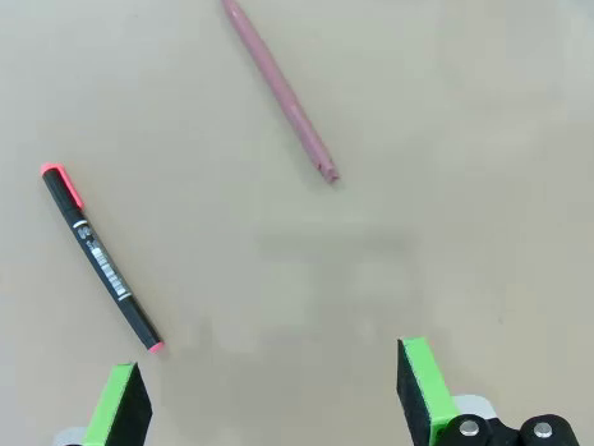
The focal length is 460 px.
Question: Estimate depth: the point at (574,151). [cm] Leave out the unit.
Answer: 24.5

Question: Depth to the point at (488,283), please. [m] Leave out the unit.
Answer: 0.242

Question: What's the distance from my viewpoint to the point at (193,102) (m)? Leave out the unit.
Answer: 0.269

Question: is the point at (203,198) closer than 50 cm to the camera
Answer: yep

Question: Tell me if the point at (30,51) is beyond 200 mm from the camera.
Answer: yep

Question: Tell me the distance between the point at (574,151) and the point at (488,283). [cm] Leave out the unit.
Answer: 9.8

